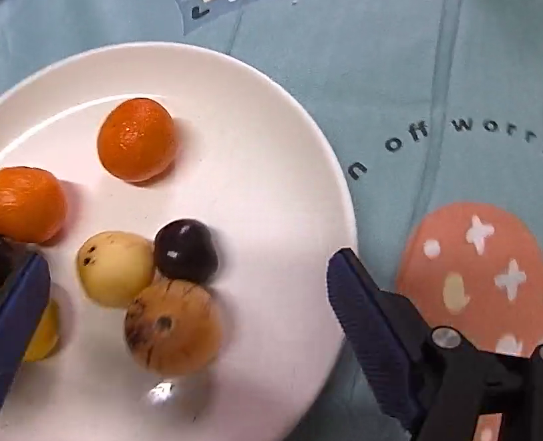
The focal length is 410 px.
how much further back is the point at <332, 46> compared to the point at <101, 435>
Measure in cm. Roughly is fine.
8
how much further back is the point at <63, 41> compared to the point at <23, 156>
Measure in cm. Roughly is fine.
5
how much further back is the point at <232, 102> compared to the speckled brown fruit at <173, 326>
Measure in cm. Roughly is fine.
6
